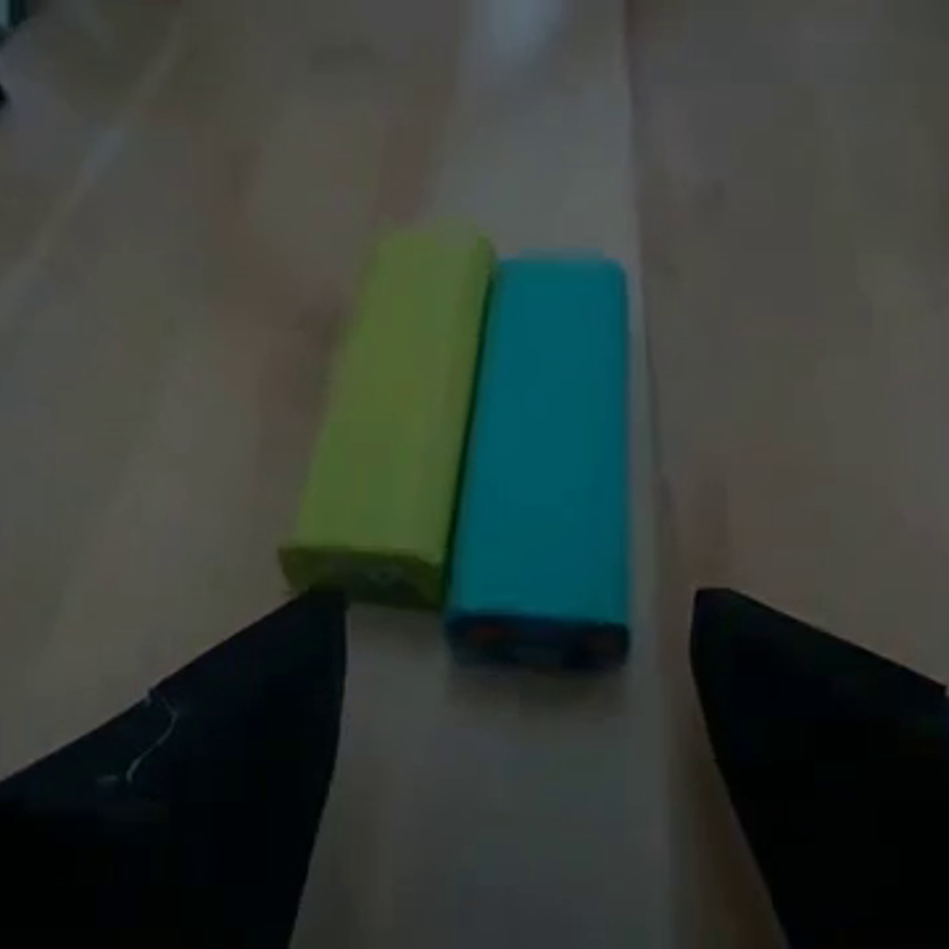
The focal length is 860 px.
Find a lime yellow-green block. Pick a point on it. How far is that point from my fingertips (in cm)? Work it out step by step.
Where the fingertips would meet: pixel (525, 622), depth ≈ 10.9 cm
Lime yellow-green block: pixel (367, 544), depth ≈ 12.1 cm
Ahead = object depth - fingertip depth = 12.1 - 10.9 = 1.2 cm
Right of the fingertips ≈ -2.1 cm
Down from the fingertips ≈ -0.9 cm
Straight-line distance = sqrt(ahead^2 + right^2 + down^2) = sqrt(1.2^2 + (-2.1)^2 + (-0.9)^2) = 2.6 cm
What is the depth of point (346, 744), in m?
0.116
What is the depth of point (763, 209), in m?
0.186
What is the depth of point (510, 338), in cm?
14.5
